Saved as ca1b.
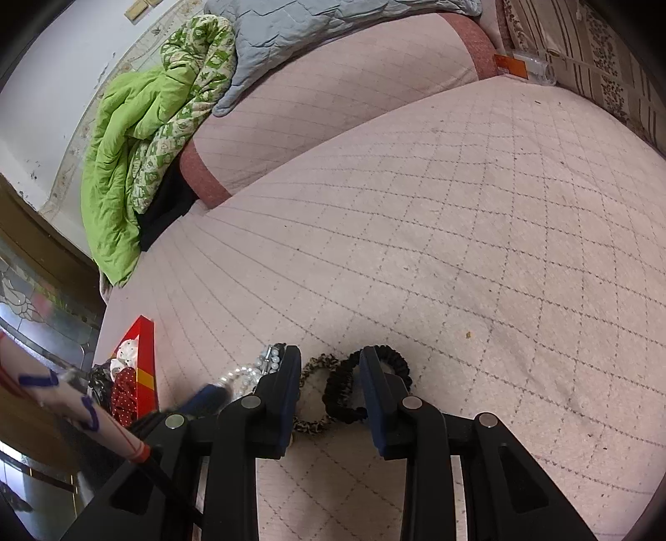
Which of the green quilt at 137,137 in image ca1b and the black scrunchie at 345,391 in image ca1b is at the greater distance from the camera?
The more distant is the green quilt.
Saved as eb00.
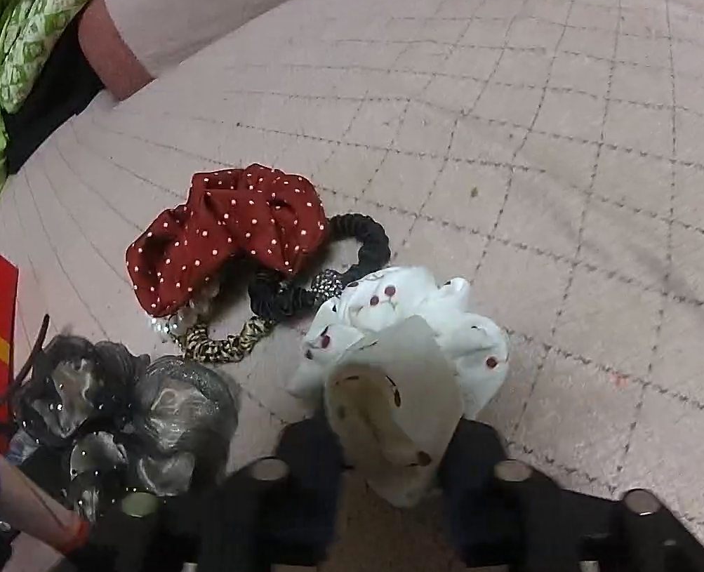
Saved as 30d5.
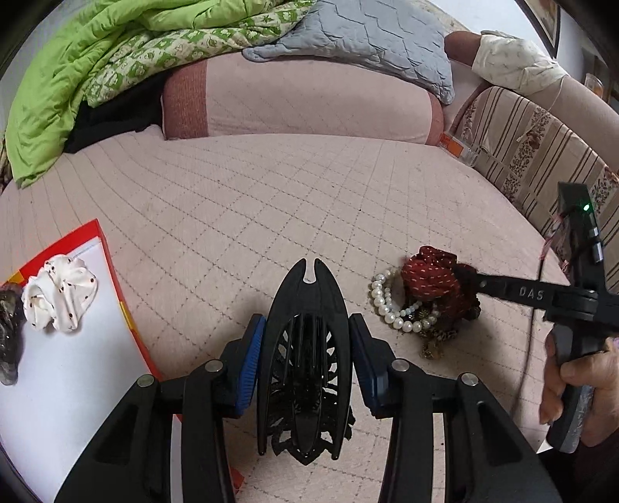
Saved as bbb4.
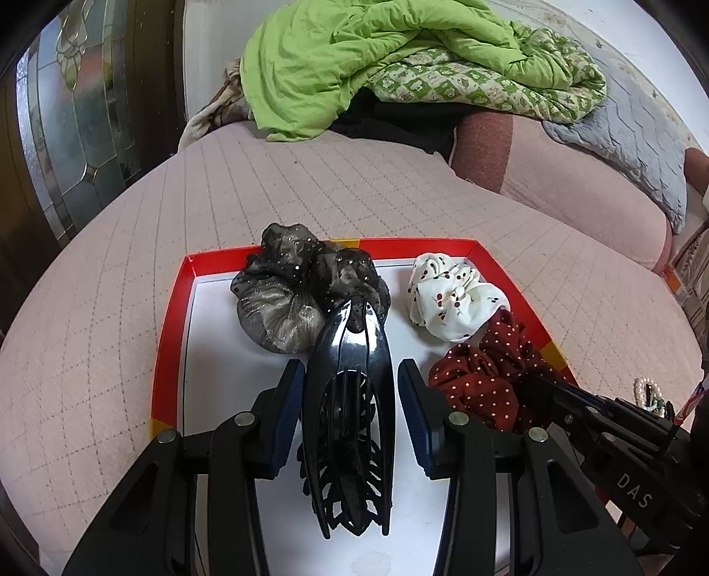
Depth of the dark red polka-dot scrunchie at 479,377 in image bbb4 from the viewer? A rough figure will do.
14 cm.
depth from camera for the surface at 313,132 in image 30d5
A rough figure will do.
It's about 49 cm away.
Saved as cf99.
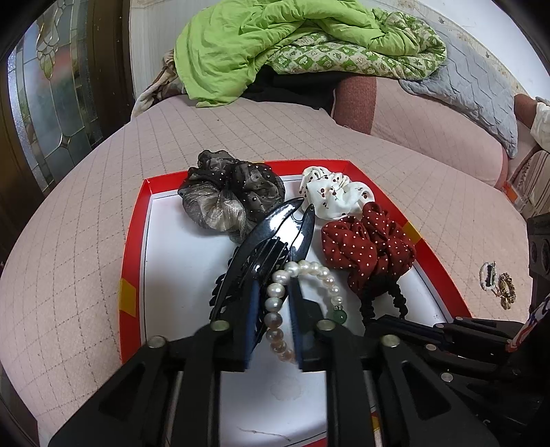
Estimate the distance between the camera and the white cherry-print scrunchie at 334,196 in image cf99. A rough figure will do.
That's 18 cm.
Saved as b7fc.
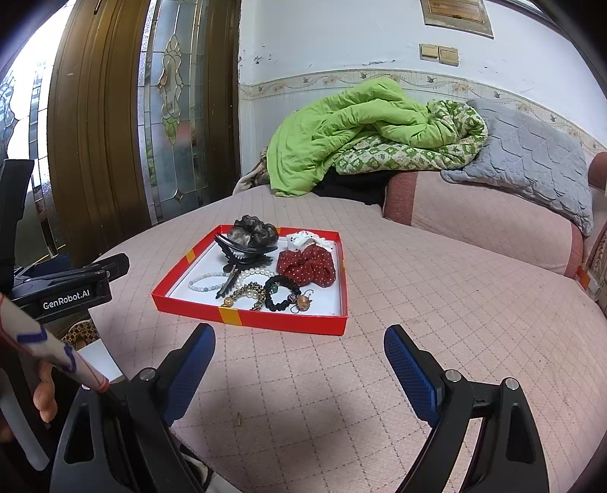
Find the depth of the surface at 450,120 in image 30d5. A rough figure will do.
It's about 60 cm away.
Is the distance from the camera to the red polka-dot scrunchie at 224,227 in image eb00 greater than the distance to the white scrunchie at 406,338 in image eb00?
Yes.
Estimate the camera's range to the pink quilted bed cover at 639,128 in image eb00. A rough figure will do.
The depth is 15 cm.
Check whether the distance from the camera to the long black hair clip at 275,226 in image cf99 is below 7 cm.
No.
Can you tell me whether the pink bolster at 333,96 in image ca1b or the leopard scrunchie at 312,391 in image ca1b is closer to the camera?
Closer: the leopard scrunchie
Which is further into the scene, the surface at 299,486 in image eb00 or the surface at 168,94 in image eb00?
That's the surface at 168,94 in image eb00.
